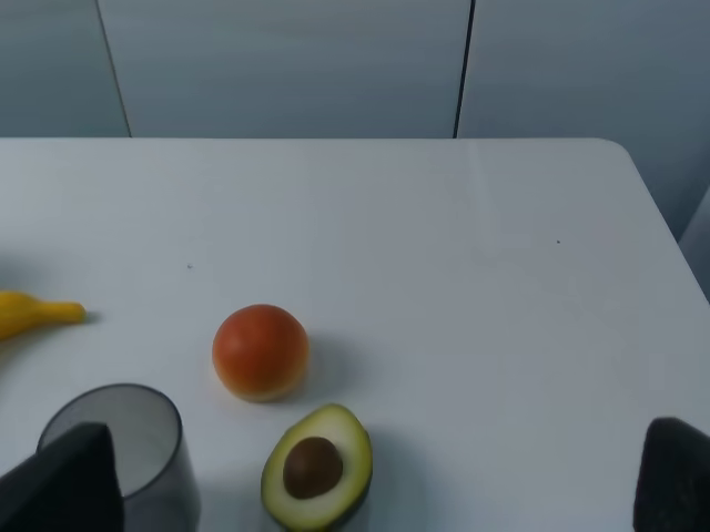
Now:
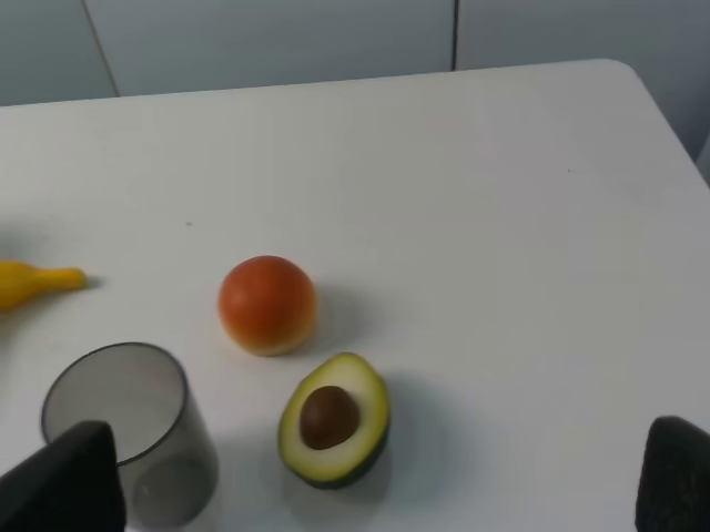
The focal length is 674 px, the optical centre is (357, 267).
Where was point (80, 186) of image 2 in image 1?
[86, 222]
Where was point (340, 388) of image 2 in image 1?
[325, 439]
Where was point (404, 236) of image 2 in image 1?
[396, 293]
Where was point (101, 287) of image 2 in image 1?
[98, 323]
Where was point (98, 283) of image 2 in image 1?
[95, 318]
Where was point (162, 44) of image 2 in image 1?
[176, 90]
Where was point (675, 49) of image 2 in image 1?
[664, 130]
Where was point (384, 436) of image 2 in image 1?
[365, 488]
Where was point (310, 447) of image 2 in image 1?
[292, 496]
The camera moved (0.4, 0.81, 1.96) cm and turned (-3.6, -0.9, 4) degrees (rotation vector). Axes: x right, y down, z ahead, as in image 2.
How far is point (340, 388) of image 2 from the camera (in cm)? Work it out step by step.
In image 1: (325, 439)
Lens distortion: small
Without the rotation = (325, 439) rotated by (3.6, 0.9, -4) degrees = (346, 396)
Parallax in y = 396 − 388 = 8 px, too small to triangulate
Depth by eye ≈ 38.2 cm
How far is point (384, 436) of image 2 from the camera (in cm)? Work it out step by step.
In image 1: (365, 488)
Lens distortion: small
Without the rotation = (365, 488) rotated by (3.6, 0.9, -4) degrees = (389, 441)
Parallax in x = 389 − 384 = 5 px, too small to triangulate
Depth by eye ≈ 37.3 cm
